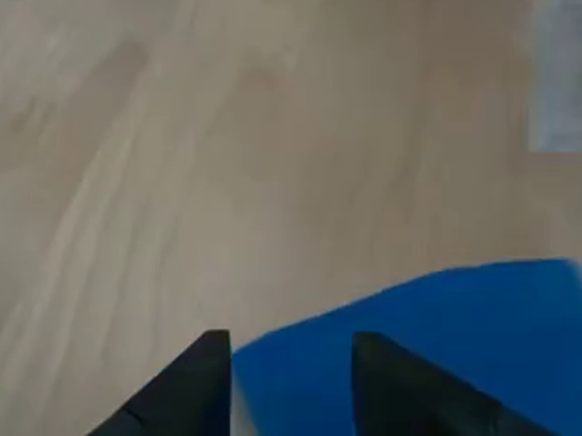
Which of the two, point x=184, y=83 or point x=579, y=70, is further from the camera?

Point x=579, y=70.

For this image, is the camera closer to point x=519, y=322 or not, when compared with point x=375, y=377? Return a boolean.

False

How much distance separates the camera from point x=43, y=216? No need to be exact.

139 millimetres.

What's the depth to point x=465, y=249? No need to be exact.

167 millimetres.

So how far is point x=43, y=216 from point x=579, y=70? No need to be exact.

183 millimetres.

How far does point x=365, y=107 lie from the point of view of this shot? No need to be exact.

184 millimetres.

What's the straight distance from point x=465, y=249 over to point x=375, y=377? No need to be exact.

87 millimetres.

